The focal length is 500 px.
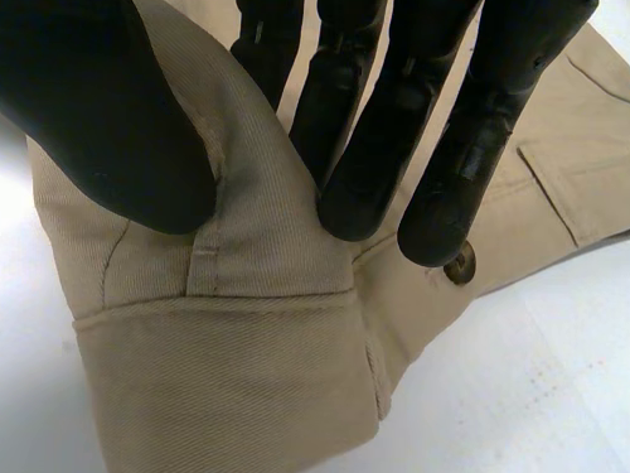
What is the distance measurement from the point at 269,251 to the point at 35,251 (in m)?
0.081

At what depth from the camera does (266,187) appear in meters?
0.116

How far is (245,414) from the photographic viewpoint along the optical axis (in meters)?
0.117

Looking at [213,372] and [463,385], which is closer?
[213,372]

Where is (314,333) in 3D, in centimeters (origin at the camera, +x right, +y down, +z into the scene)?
(0.0, 2.4, 12.2)

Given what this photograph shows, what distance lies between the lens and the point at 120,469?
0.119 m

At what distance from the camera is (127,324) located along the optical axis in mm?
117

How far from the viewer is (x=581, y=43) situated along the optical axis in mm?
372

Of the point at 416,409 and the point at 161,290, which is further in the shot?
the point at 416,409

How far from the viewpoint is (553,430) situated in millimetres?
196

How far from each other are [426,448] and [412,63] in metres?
0.123

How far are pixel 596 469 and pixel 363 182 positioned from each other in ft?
0.529

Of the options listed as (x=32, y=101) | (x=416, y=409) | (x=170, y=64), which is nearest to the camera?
(x=32, y=101)

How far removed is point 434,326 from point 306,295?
0.290ft

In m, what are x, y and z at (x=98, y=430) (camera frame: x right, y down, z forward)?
(-0.056, 0.051, 0.124)

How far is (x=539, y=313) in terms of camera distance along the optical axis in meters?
0.226

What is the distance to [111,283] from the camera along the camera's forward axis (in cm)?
11.8
